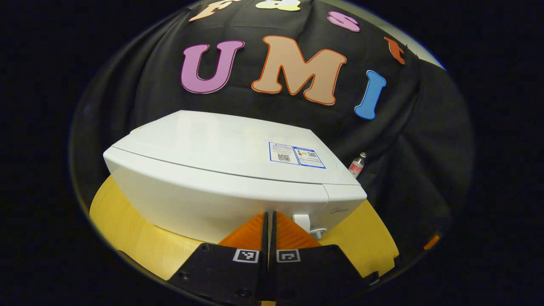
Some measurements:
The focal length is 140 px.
**Check the photo: how much farther is the spot at [173, 231] than the spot at [201, 185]?**
0.069 metres.

**Check the photo: how much farther is the spot at [233, 152] than the white microwave at [221, 170]?**
0.036 metres.

**Check the photo: how much farther is the spot at [261, 75] than the spot at [338, 208]?**
0.305 metres.

